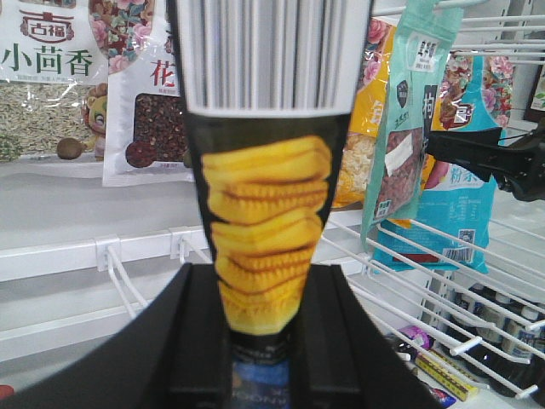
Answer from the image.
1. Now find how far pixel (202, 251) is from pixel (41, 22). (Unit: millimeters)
326
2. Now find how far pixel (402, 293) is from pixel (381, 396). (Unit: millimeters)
911
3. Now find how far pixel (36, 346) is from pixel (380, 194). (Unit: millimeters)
407
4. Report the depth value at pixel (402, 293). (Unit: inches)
35.9
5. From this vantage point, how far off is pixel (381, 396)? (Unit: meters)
0.067
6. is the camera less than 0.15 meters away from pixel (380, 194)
no
